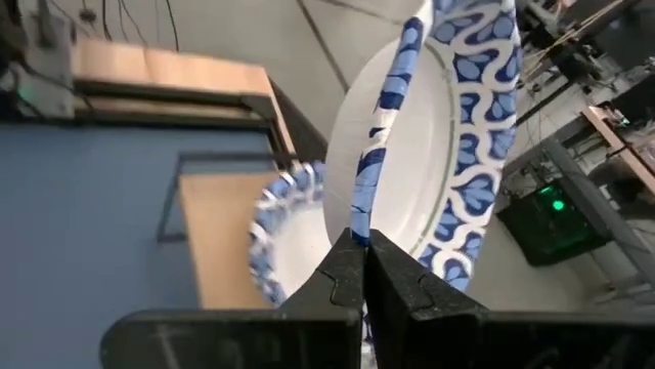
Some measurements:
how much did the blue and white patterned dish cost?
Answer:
can't tell from the photo
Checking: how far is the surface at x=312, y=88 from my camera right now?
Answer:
2.12 meters
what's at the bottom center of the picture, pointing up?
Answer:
a black gripper
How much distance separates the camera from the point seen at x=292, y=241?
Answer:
0.28 meters
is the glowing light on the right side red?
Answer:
no, it's green.
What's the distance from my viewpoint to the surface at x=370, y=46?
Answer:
2.89 meters
